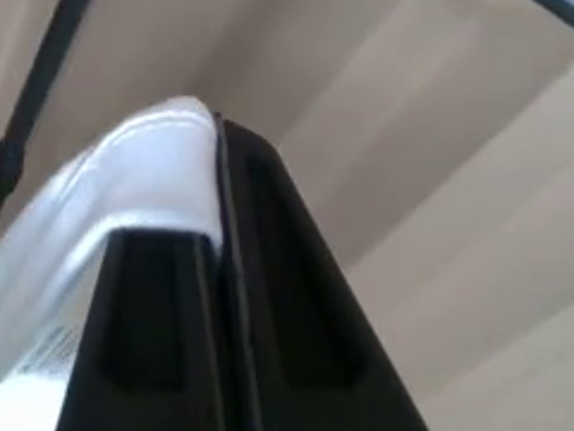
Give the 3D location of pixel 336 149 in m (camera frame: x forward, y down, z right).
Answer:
(0.828, -0.069, 0.048)

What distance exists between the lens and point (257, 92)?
0.809 m

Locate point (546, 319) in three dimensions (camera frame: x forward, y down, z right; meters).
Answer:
(0.881, 0.109, 0.268)

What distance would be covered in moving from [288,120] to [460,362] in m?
0.366

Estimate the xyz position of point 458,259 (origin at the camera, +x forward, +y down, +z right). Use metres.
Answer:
(0.866, 0.046, 0.176)

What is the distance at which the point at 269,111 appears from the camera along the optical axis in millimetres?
818

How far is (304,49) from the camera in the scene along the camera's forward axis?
0.757m

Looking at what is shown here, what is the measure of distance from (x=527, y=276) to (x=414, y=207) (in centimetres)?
13.4

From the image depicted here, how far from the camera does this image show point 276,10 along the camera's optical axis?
0.741 metres

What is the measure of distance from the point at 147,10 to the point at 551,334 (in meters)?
0.549

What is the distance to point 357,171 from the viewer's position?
835 millimetres

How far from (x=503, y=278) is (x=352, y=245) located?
158 millimetres

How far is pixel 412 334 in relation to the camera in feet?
3.155

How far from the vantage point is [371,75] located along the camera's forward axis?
2.484 ft

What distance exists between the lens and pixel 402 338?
3.198ft

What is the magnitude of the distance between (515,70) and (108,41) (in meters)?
0.405

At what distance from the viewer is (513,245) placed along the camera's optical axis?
833 mm
